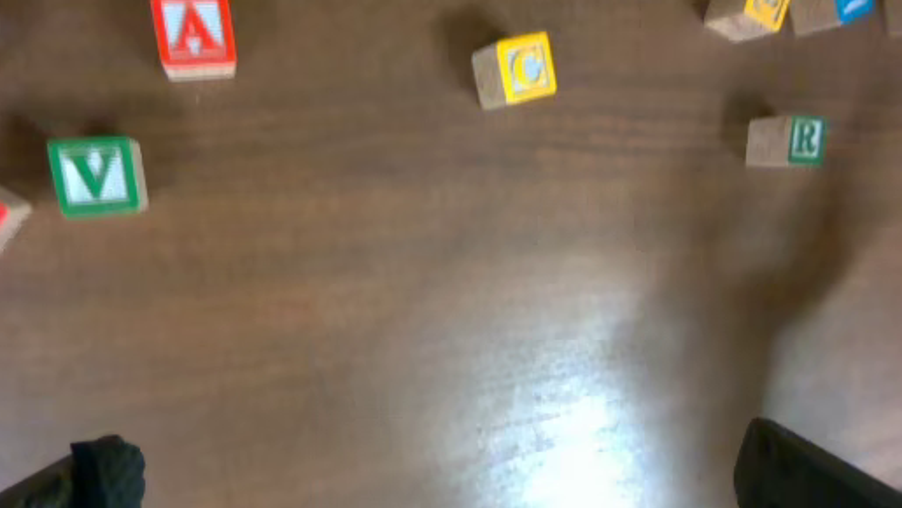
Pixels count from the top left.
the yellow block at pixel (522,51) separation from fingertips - 23.9 cm
